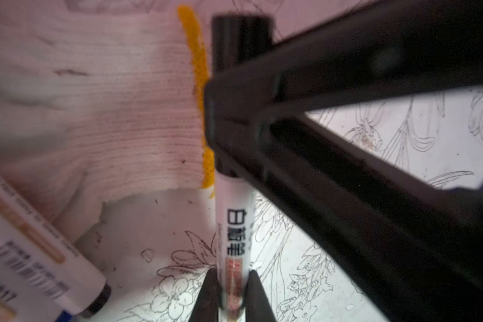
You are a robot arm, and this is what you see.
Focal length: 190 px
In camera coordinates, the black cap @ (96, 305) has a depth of 73 mm.
